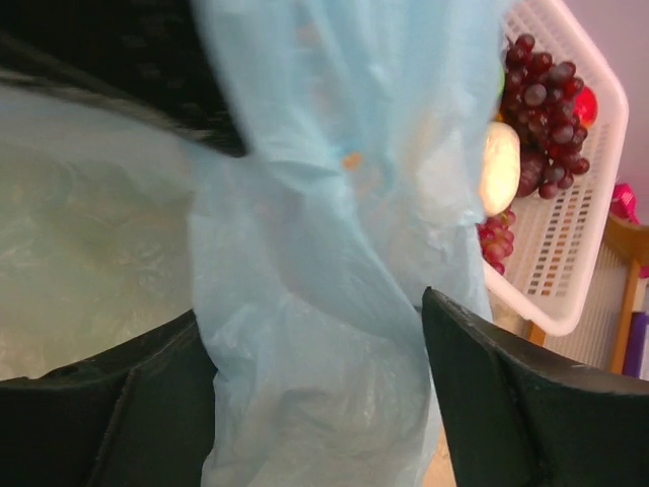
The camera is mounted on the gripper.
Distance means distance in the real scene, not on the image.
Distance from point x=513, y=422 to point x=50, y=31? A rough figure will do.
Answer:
About 4 in.
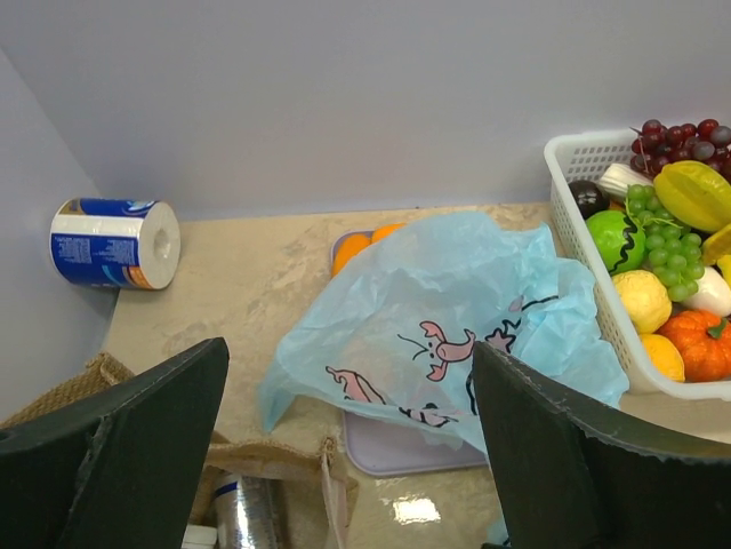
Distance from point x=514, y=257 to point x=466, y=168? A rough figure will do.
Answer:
About 8 in.
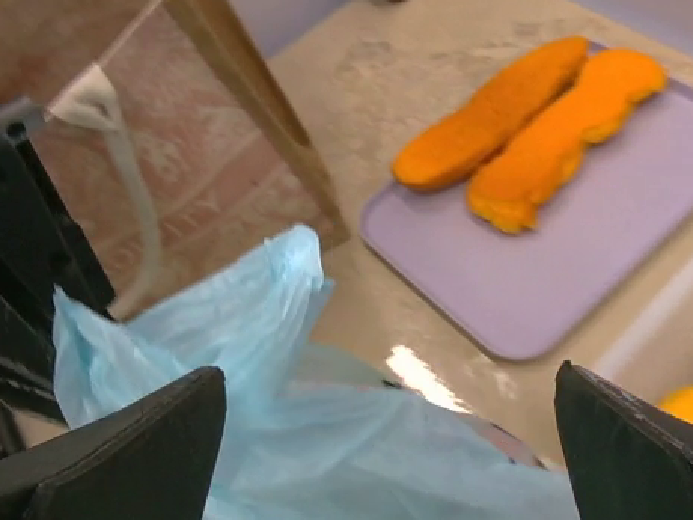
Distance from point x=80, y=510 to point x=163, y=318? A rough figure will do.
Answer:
About 5 in.
